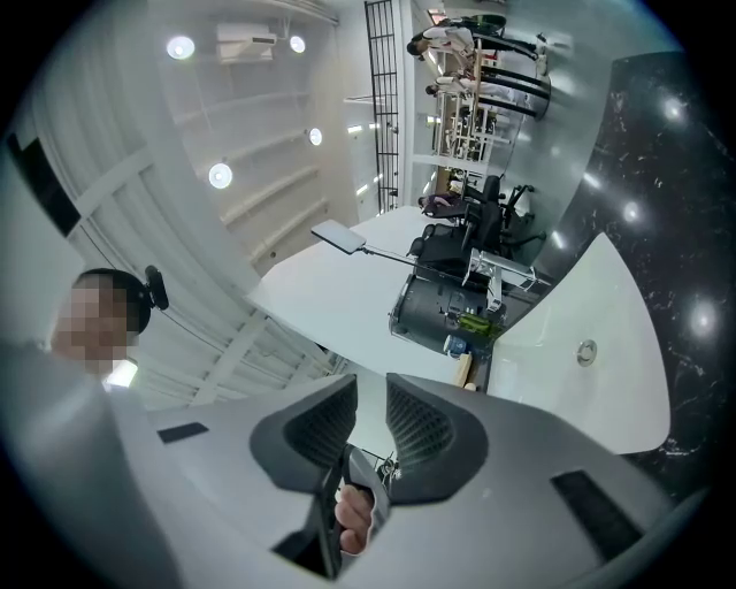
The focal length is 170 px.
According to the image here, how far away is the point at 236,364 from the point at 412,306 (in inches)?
82.99

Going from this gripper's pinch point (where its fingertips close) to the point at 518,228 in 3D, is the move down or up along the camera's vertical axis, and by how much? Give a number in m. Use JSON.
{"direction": "up", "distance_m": 0.687}

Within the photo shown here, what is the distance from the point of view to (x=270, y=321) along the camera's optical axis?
2046 mm

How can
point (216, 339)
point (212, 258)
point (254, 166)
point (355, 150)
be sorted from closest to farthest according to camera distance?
point (212, 258) → point (216, 339) → point (254, 166) → point (355, 150)

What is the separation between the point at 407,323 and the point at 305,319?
34.68 inches

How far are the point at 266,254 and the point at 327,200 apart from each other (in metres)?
2.97

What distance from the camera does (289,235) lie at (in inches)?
209.98

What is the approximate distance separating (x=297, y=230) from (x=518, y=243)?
233.79 inches

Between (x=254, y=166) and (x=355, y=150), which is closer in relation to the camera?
(x=254, y=166)

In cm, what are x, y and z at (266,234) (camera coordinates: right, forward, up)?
(-312.3, 465.0, 170.9)

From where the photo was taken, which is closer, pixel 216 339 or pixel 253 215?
pixel 216 339

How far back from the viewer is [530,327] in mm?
323

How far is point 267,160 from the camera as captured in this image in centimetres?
367.7

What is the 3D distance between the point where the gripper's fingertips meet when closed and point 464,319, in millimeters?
589

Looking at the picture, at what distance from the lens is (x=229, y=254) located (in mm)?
1336

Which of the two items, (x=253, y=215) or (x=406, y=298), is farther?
(x=253, y=215)

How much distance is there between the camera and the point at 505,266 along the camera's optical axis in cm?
36.6

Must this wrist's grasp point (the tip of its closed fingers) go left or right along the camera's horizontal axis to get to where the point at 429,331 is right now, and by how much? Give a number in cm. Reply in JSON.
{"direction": "right", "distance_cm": 51.9}

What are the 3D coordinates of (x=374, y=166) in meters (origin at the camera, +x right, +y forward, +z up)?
(0.128, 5.170, 4.220)

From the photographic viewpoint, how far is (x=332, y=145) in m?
4.37

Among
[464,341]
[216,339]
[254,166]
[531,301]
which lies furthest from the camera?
[254,166]

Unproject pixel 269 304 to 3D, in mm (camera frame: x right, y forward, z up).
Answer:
(-944, 1501, -123)

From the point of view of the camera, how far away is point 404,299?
156.0cm

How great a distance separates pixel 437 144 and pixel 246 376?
6.96m

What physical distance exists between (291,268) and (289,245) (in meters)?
3.20

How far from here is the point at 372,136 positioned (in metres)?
4.42

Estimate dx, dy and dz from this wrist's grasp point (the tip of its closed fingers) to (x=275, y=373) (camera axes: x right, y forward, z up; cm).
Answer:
(-165.7, 257.0, -138.7)
